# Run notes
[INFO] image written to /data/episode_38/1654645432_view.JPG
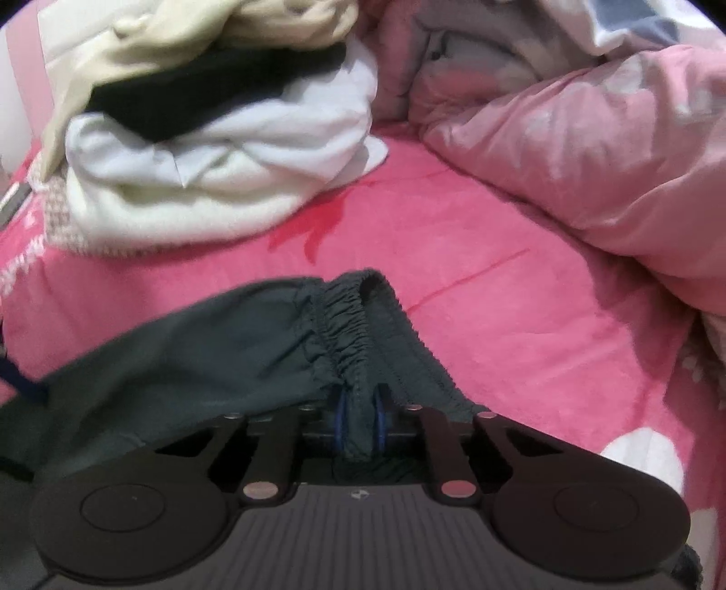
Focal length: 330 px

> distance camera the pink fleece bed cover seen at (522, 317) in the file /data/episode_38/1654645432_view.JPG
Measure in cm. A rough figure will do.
18
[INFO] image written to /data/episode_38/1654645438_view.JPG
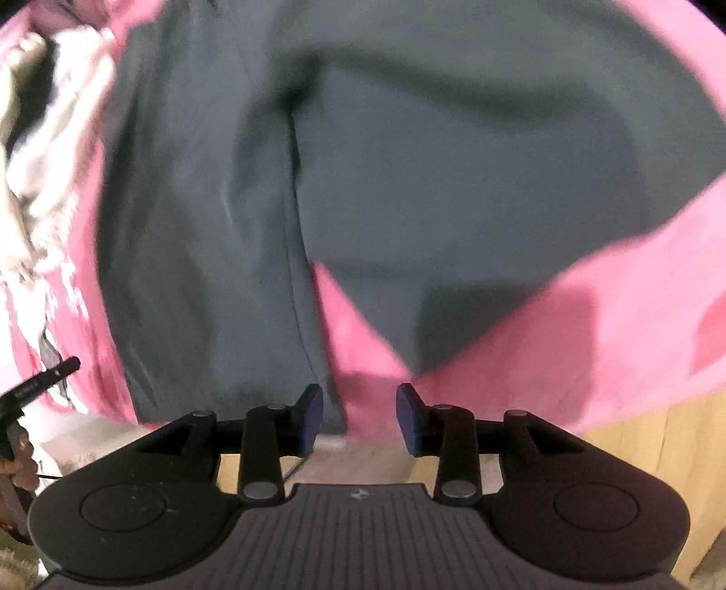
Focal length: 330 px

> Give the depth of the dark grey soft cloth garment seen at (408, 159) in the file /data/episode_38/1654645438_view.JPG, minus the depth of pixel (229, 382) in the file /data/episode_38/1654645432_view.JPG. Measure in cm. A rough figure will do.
4
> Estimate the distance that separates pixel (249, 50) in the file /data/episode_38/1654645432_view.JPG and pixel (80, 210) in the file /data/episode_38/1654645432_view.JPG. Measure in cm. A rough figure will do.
19
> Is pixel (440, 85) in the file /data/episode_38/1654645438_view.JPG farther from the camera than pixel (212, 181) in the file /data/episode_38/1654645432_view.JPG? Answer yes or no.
no
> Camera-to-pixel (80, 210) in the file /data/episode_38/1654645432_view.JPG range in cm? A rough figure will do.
20
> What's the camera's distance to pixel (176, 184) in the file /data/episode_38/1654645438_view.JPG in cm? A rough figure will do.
25
